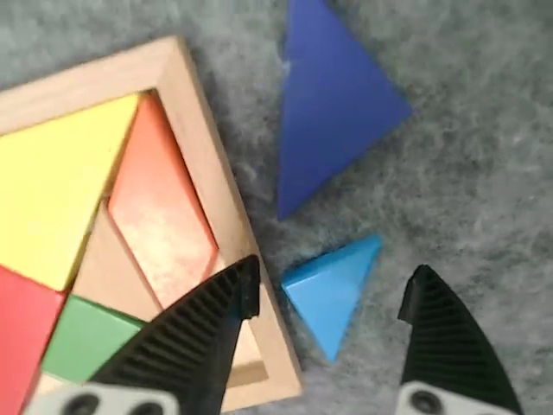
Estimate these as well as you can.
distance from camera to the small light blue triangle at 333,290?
12.5cm.
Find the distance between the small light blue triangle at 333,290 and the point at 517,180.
6.4cm.
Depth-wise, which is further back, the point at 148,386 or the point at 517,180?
The point at 517,180.
